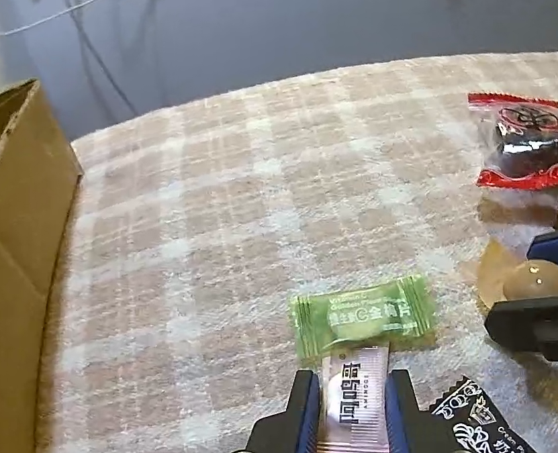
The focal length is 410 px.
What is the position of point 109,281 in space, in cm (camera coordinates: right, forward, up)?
(-7.3, 16.6, -2.1)

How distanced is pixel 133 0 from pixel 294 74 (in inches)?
11.88

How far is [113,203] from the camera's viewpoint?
0.653 ft

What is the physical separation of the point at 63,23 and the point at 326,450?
2.212 ft

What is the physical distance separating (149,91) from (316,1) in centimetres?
30.6

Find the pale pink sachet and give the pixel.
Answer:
(354,415)

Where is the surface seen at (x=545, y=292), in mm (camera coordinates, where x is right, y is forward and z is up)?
(90, 118, -21)

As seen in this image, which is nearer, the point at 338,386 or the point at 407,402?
the point at 407,402

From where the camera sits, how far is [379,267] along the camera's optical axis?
0.151m

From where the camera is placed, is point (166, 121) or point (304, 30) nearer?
point (166, 121)

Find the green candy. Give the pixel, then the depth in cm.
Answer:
(364,318), 13.4 cm

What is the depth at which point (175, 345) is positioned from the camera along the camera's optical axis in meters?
0.140

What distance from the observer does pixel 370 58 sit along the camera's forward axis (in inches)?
26.54

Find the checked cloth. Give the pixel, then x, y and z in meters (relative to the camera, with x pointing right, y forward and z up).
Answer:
[240,207], at (-0.017, 0.182, 0.008)

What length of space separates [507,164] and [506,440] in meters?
0.121

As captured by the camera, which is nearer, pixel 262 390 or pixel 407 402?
pixel 407 402

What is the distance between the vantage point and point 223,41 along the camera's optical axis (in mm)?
617

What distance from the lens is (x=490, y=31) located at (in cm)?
64.8

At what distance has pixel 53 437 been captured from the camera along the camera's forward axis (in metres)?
0.121

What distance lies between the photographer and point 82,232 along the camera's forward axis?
189 millimetres
